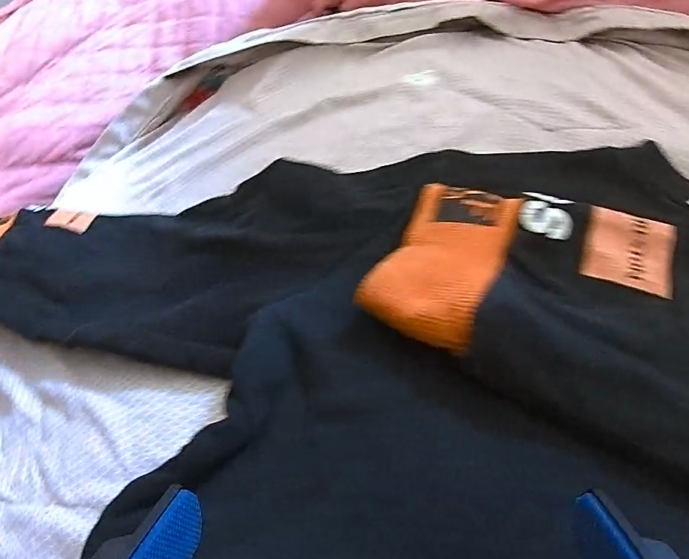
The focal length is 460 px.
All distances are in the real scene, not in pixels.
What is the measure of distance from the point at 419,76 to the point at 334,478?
339mm

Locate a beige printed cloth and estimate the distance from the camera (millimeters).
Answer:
[466, 89], 337 millimeters

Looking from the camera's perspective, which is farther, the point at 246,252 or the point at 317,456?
the point at 246,252

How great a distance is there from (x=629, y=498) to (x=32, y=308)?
370 mm

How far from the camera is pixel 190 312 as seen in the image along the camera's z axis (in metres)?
0.241

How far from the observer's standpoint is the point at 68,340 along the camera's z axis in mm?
269

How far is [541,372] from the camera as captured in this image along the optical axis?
0.153 m

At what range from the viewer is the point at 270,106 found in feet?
1.355

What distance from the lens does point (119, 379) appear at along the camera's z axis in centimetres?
24.0

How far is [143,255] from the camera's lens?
306mm

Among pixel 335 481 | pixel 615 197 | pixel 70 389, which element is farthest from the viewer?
pixel 70 389

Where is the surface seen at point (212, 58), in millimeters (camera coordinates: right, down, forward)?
(-146, -247, 454)

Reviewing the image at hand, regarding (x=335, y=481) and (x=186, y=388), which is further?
(x=186, y=388)

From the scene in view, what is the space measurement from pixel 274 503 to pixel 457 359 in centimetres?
8.8

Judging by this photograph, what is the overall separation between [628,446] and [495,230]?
4.36 inches

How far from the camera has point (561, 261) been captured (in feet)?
0.625

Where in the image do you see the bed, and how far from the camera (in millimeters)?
(15, 427), 242 millimeters

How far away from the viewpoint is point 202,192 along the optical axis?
355mm

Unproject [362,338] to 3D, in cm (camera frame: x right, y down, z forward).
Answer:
(0.7, 2.4, 19.1)
